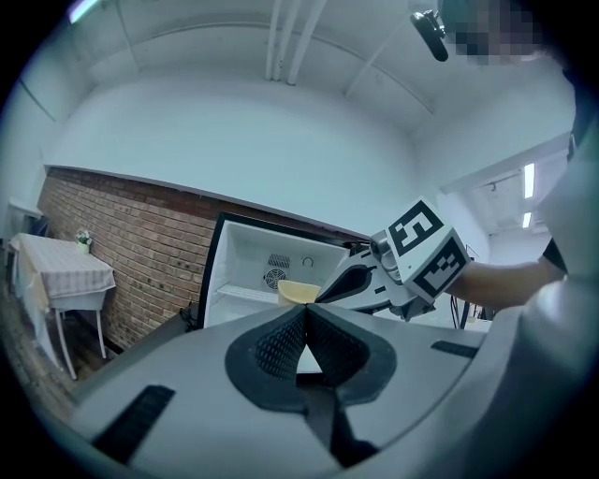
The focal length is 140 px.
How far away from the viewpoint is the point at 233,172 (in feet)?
2.563

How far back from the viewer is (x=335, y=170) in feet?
3.241

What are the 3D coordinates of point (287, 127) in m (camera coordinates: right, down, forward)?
(-0.100, -0.848, 0.929)

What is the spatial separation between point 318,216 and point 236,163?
0.632m

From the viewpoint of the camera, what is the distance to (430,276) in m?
0.096

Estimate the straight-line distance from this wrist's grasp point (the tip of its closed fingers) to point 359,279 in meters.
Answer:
0.114

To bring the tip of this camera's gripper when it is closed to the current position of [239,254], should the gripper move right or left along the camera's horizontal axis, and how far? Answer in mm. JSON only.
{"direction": "left", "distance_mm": 253}

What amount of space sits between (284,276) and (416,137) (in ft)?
8.023

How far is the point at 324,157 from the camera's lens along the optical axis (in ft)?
3.202

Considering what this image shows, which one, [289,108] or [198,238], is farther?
[289,108]

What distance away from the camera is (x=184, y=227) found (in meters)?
0.773

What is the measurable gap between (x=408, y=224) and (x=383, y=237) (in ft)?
0.117

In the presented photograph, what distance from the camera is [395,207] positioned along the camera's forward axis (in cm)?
112.6

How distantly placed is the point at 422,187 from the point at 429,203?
1760 millimetres

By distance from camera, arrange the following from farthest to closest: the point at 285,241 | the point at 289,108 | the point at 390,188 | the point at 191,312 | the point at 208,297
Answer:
the point at 390,188 > the point at 289,108 > the point at 191,312 > the point at 285,241 > the point at 208,297

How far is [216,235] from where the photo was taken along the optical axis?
1.145ft

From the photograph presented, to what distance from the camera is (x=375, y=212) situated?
3.430ft

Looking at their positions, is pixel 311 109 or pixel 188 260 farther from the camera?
pixel 311 109

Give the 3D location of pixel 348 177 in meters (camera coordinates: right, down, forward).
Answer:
(0.370, -0.464, 1.013)

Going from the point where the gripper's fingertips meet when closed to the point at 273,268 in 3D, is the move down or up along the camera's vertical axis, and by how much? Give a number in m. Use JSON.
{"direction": "down", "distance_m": 0.078}

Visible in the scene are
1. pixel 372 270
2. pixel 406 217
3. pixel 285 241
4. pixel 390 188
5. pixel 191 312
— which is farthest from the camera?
pixel 390 188

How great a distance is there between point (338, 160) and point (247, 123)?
746 millimetres

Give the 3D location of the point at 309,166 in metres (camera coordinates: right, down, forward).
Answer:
(0.060, -0.494, 0.929)

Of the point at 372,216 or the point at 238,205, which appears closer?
the point at 238,205

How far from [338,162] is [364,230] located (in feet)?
1.856

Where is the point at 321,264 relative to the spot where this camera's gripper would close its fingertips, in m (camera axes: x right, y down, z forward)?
(0.080, 0.061, 0.475)

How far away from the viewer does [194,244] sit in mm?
780
